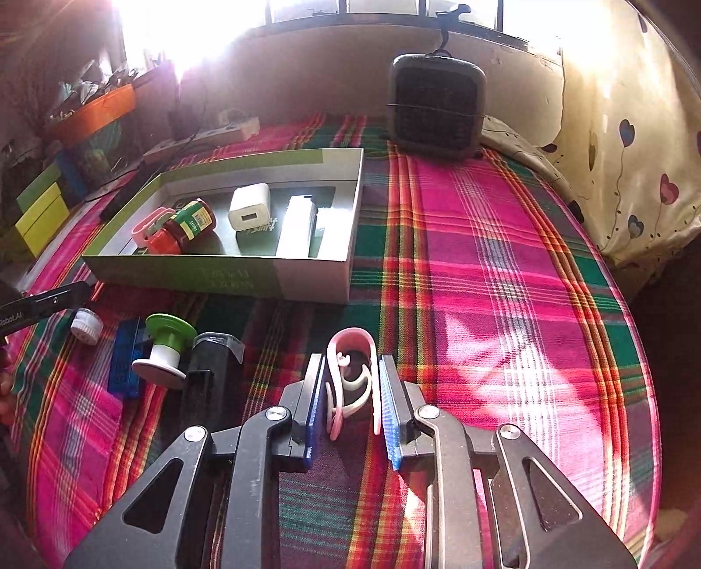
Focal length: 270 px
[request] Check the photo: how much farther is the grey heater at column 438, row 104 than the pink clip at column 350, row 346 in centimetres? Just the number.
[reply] 11.6
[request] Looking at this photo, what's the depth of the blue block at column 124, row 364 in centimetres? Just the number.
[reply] 11.6
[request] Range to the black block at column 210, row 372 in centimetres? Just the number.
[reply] 10.7
